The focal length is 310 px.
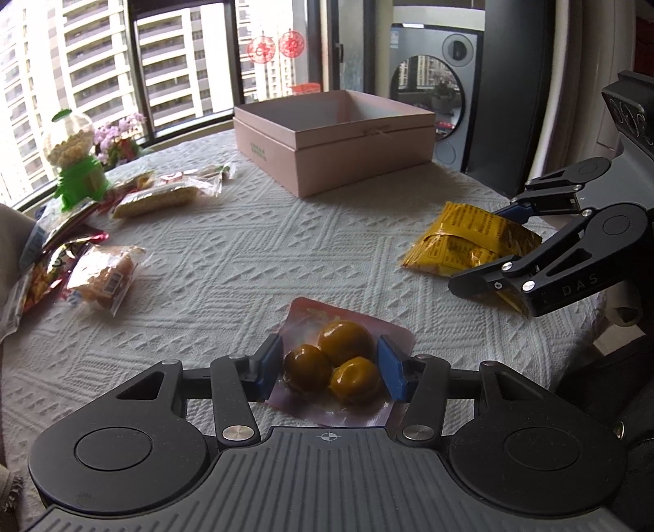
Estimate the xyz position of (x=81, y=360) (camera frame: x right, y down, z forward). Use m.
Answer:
(-0.168, 0.062, 0.150)

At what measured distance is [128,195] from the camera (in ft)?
0.928

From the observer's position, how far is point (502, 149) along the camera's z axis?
1234 mm

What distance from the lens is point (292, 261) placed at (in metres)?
0.223

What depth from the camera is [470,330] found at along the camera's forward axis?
0.562 feet

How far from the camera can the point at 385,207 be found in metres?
0.278

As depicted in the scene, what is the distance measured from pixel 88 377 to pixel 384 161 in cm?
33.8

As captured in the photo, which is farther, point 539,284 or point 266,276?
point 266,276

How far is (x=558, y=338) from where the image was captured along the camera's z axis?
159 millimetres

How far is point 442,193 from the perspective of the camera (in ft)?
0.990

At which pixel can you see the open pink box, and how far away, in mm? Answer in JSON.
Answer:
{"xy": [339, 134], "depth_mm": 272}

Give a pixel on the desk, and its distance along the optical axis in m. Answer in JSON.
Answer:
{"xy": [253, 262], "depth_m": 0.223}

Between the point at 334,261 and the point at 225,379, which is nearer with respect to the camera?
the point at 225,379

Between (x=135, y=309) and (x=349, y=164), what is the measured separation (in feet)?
0.774

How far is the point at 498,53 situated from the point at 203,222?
1.465 meters

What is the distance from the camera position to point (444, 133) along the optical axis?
144.1cm

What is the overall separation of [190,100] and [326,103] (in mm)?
1862

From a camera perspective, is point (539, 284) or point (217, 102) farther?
point (217, 102)

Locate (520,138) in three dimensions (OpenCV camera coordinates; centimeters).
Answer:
(90.4, -61.1, 112.5)
